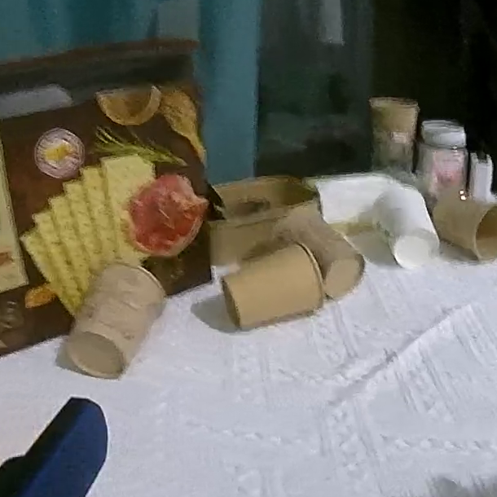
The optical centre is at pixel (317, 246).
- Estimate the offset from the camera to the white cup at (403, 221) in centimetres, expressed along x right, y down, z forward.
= (10.3, -4.1, 57.3)
